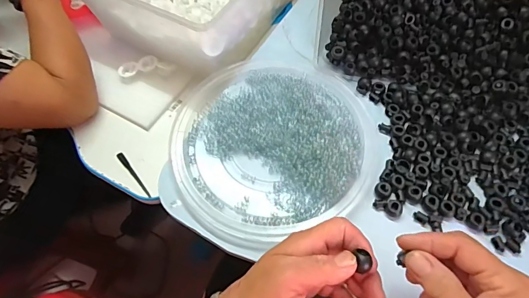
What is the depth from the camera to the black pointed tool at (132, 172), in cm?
51.8
